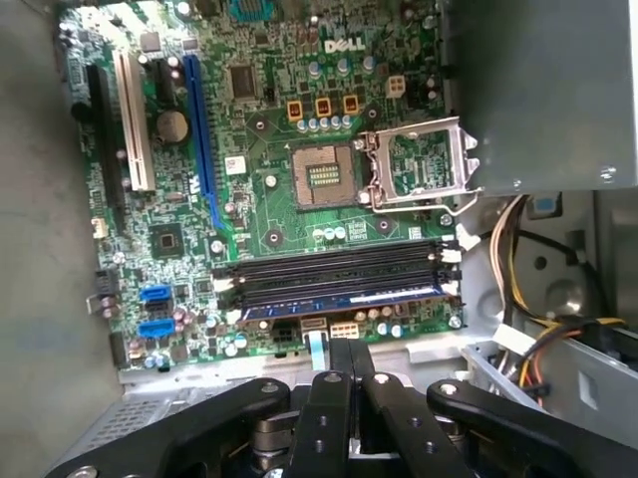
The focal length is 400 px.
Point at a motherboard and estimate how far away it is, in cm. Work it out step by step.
Position in the image: (270, 199)
Edge pixels: (89, 191), (459, 151)
Span in pixels = √((459 − 89)² + (191 − 151)²) = 372 px
Real span ≈ 24.1 cm
Distance = focal length × real span / span in pixels = 400 × 24.1 / 372 = 25.9 cm
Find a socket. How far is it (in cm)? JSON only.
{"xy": [323, 178], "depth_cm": 26.2}
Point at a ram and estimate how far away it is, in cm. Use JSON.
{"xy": [344, 296], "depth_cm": 26.2}
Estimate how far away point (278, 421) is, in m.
0.106
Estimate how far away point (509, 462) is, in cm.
9.1
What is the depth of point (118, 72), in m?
0.241
